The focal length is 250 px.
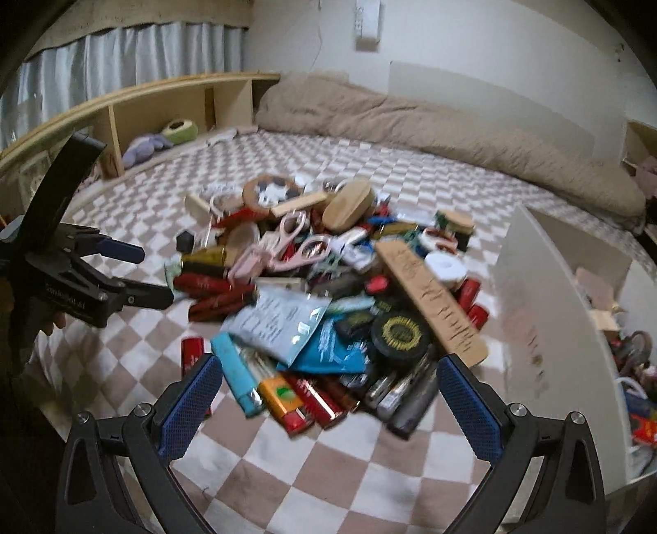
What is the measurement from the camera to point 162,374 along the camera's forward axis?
0.580 feet

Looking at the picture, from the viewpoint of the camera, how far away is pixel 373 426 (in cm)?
16.2

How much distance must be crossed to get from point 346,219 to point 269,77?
116.5 centimetres

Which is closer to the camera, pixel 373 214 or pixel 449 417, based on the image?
pixel 449 417

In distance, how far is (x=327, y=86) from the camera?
2.829ft

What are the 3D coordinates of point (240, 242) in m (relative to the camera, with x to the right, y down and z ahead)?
(-0.113, -0.050, 0.302)

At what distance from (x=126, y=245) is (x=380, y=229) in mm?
323

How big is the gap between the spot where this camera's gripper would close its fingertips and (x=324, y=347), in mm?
63

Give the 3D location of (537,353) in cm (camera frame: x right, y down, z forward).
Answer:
(16.1, 5.5, 14.4)

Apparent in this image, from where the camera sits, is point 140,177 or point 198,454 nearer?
point 198,454

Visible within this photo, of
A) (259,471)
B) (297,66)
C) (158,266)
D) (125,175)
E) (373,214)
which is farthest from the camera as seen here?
(297,66)

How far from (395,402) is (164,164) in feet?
2.896

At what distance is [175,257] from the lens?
0.307m

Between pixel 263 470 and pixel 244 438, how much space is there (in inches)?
1.08

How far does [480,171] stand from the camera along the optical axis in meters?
0.727

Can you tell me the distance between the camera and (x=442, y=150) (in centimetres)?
78.8

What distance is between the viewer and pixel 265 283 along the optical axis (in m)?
0.250

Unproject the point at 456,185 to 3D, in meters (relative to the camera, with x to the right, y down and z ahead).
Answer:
(0.327, -0.253, 0.570)

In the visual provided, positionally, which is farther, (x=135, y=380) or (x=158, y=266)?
(x=158, y=266)

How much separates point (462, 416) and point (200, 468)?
16.6 cm

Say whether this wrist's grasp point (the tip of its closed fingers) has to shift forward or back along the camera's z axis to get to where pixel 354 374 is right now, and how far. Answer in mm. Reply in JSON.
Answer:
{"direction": "forward", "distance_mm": 50}

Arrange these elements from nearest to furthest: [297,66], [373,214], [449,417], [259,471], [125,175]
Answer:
1. [259,471]
2. [449,417]
3. [373,214]
4. [125,175]
5. [297,66]

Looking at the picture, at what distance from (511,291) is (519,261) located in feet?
0.108

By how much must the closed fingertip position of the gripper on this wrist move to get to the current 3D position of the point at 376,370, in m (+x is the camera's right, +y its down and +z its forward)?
(0.033, 0.030, 0.054)

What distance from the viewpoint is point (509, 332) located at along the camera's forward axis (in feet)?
0.680

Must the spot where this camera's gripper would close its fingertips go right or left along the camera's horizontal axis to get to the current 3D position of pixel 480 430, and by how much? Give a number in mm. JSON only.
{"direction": "right", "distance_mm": 49}

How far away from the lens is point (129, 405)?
5.73 inches
